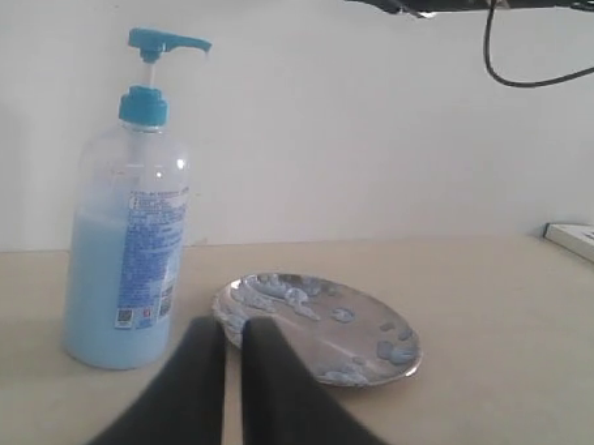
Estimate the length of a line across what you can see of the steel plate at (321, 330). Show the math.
Real size ≈ 20.5 cm
Edges: (223, 287), (417, 369)
Apparent size = √((417 - 223)² + (369 - 287)²) = 211 px
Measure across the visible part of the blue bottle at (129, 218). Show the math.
Real size ≈ 27.2 cm
Edges: (109, 368), (155, 30)
Apparent size = √((155 - 109)² + (368 - 30)²) = 341 px
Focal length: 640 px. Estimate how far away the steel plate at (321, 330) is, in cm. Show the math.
Depth = focal length · real size / apparent size = 640 · 20.5 / 211 = 62.2 cm
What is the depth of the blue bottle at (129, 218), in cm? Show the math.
Depth = focal length · real size / apparent size = 640 · 27.2 / 341 = 51.0 cm
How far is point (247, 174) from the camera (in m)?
0.794
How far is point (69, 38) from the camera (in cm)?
63.9
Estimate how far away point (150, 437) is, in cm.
7.4
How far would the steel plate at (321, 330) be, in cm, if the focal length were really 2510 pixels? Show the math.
Depth = focal length · real size / apparent size = 2510 · 20.5 / 211 = 243.9 cm
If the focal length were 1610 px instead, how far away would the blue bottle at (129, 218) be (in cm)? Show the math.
Depth = focal length · real size / apparent size = 1610 · 27.2 / 341 = 128.4 cm
